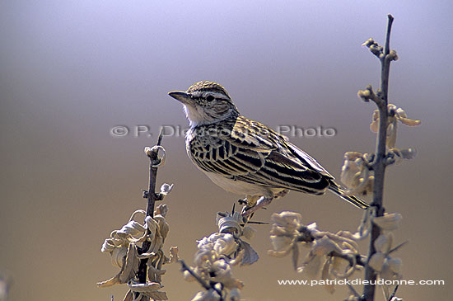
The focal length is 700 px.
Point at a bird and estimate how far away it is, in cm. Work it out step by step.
Position in the image: (249, 152)
Endpoints: (170, 96), (366, 208)
Apparent size = √((366 − 170)² + (208 − 96)²) = 226 px
Physical size ≈ 13.8 cm
Depth = focal length × physical size / apparent size = 700 × 13.8 / 226 = 42.7 cm
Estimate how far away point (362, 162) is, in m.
0.22
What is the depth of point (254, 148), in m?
0.42
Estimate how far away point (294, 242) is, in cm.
22.5
